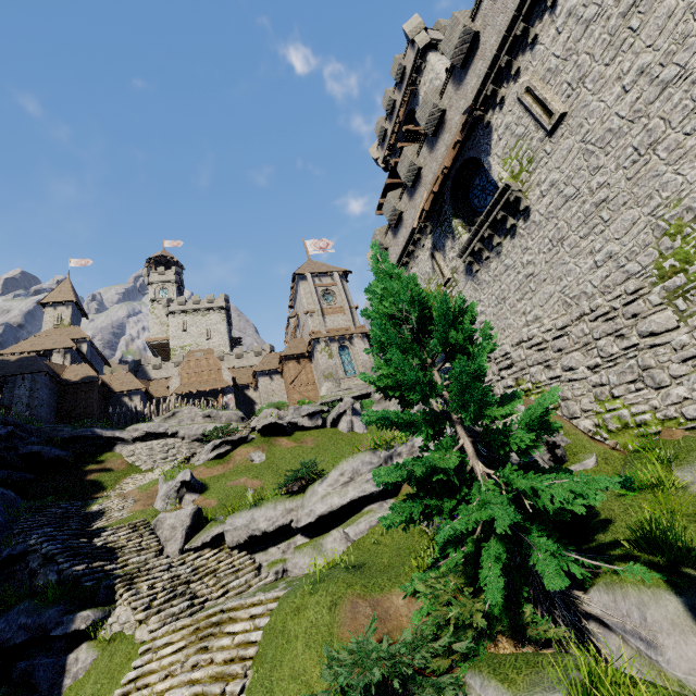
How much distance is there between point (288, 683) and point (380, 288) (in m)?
7.55

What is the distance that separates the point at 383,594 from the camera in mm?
6988

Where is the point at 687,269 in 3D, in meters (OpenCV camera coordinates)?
(9.10, -2.11, 9.32)

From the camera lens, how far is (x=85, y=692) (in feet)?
28.9

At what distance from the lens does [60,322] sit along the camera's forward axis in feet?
146

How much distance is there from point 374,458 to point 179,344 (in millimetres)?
58454

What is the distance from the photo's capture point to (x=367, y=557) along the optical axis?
355 inches

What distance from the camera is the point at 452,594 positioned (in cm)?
527

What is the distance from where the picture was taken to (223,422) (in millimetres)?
29594

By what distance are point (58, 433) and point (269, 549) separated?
2092 cm

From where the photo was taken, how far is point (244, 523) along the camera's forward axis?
1292 centimetres

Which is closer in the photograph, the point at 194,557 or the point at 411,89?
the point at 194,557

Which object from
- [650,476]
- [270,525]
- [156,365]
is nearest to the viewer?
[650,476]

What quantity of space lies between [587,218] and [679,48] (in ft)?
14.2

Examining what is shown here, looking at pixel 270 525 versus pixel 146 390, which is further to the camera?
pixel 146 390

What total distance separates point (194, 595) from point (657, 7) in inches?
836

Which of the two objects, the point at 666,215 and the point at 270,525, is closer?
the point at 666,215

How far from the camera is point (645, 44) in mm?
9562

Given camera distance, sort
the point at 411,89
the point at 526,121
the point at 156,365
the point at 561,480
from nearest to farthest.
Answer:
the point at 561,480, the point at 526,121, the point at 411,89, the point at 156,365

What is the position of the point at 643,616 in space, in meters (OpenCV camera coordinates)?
(4.16, 3.78, 4.91)

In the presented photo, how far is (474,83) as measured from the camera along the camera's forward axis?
49.4ft

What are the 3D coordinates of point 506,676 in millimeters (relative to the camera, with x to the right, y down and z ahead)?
(1844, 3833, 4055)

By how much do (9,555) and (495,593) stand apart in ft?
55.9
